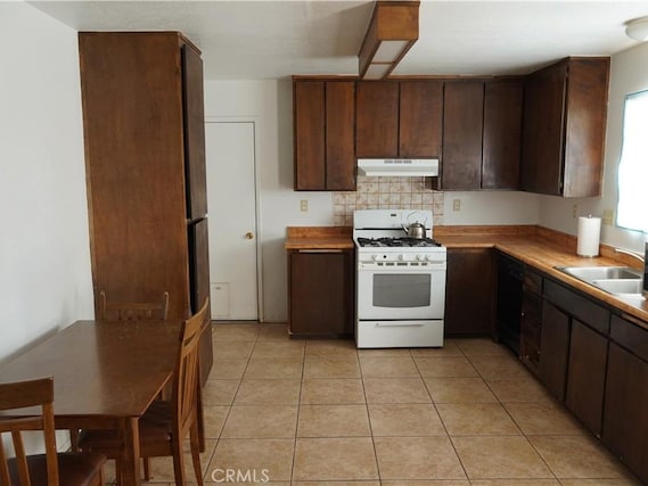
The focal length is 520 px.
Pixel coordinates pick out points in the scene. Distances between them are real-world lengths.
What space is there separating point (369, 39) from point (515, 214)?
109 inches

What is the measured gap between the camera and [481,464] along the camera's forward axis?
2.71 metres

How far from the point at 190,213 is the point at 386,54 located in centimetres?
149

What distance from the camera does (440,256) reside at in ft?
14.0

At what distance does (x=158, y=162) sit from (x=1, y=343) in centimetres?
128

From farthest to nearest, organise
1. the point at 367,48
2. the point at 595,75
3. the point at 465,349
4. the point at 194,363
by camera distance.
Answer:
the point at 465,349, the point at 595,75, the point at 367,48, the point at 194,363

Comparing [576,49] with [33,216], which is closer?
[33,216]

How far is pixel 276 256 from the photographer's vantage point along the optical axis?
16.5 ft

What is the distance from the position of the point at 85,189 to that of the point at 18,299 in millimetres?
859

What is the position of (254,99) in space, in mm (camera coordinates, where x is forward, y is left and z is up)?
(4794, 635, 1313)

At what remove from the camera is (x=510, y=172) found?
4.64 m

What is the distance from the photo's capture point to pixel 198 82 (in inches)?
137

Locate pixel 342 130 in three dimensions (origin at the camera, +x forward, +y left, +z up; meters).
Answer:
(4.56, -0.16, 0.98)

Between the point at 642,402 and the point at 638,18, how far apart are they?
1.96m

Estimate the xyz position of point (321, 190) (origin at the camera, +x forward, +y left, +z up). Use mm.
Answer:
(4660, 20, 466)

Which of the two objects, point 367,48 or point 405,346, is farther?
point 405,346

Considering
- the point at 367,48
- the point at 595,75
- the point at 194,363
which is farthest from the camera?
the point at 595,75

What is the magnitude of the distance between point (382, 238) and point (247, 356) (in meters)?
1.58

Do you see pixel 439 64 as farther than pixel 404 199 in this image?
No

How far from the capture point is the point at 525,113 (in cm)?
452

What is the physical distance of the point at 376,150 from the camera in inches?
181

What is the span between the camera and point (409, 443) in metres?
2.92

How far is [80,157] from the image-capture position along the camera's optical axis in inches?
116
